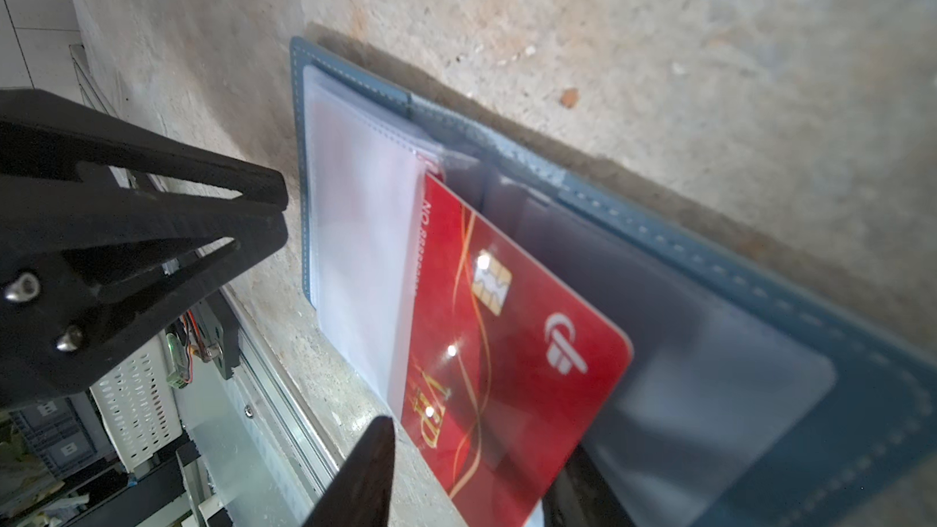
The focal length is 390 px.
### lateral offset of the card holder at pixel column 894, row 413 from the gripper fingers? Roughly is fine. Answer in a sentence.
The TCP must translate sideways to align with the card holder at pixel column 894, row 413, by 6 centimeters right.

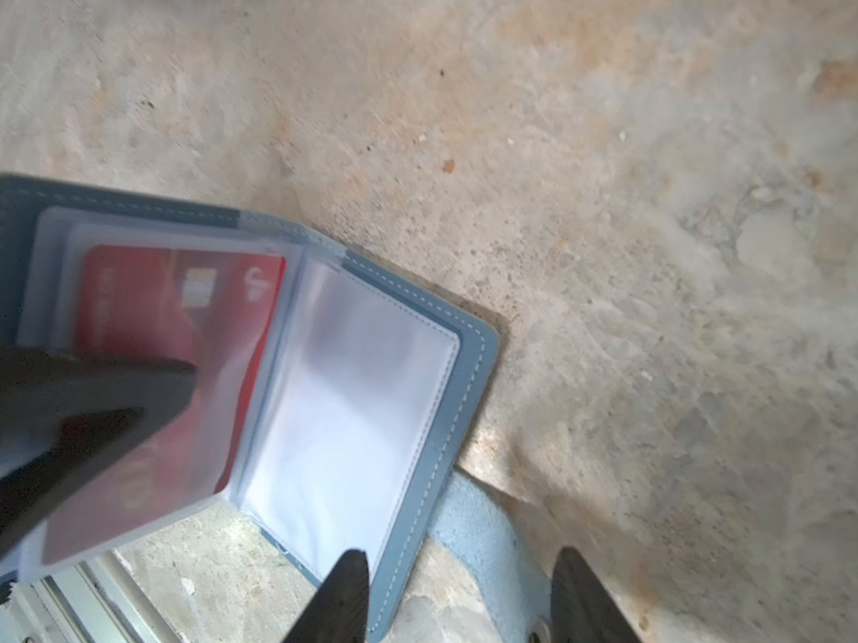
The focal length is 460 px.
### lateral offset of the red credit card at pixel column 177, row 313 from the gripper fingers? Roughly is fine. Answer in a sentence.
The TCP must translate sideways to align with the red credit card at pixel column 177, row 313, by 7 centimeters left.

